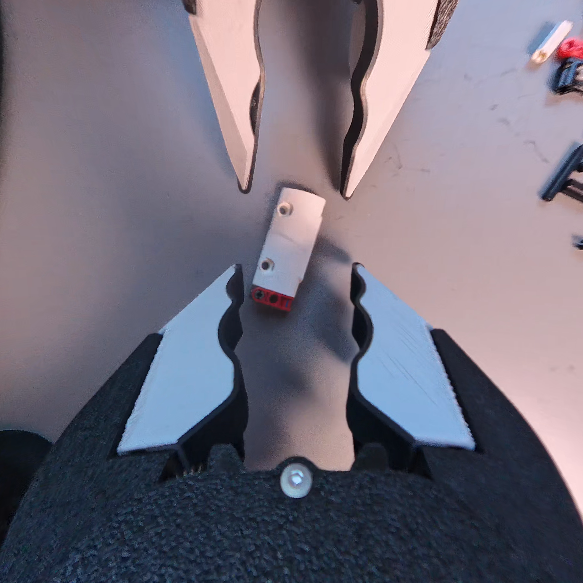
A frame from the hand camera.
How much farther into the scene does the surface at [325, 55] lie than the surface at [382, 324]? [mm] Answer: 72
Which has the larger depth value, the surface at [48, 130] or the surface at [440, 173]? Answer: surface at [48, 130]
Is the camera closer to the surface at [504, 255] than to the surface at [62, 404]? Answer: Yes.
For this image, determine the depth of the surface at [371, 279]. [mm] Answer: 119
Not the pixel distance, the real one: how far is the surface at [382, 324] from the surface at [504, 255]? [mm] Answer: 101
